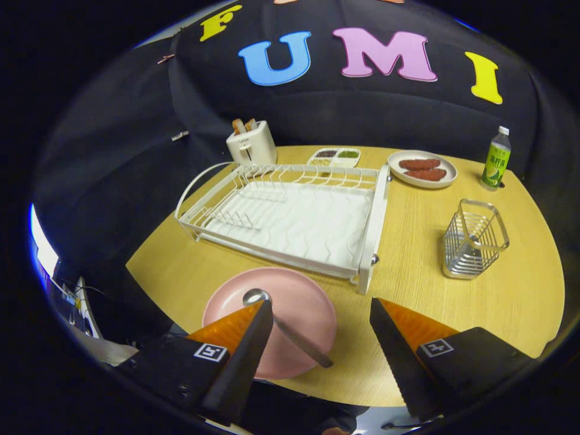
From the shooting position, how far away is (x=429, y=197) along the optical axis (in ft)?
1.219

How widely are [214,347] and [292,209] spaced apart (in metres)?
0.387

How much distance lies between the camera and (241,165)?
603 millimetres

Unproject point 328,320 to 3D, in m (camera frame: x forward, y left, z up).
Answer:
(0.219, -0.044, -0.152)

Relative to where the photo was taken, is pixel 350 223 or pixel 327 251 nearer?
pixel 327 251

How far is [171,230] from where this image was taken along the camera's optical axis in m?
0.545

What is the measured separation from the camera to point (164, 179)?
867 millimetres

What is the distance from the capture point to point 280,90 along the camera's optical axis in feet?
2.169

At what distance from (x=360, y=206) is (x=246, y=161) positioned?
38.9cm

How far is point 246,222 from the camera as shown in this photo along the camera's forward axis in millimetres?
453

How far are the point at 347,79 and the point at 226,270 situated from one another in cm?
78.5

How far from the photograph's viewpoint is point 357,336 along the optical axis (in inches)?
7.77

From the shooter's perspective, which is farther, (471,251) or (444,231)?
(444,231)

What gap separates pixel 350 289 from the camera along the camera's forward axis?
259 millimetres

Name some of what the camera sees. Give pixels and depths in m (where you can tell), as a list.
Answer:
- pink plate [293, 302]: 0.259 m
- white dish rack [287, 214]: 0.435 m
- divided dish [334, 157]: 0.601 m
- toaster [251, 143]: 0.550 m
- wire basket [474, 240]
- metal spoon [287, 328]: 0.230 m

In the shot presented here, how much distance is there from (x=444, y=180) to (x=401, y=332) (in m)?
0.471

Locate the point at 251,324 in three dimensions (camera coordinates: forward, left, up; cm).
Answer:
(10.6, 2.7, -7.6)

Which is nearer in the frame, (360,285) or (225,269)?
(360,285)
